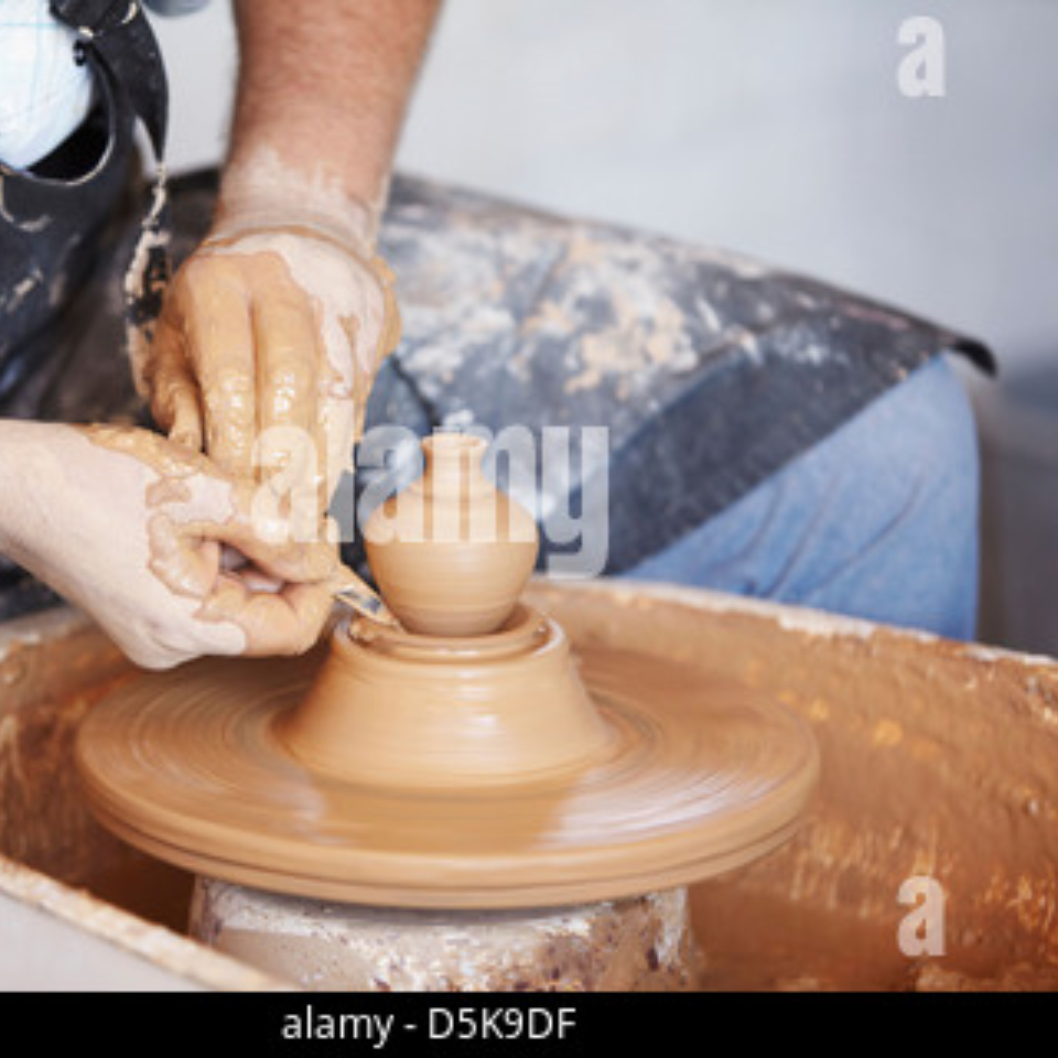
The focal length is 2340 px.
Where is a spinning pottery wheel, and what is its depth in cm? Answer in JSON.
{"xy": [447, 745], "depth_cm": 98.2}
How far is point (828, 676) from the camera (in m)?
1.146
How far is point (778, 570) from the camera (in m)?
1.310
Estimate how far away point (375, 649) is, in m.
1.009
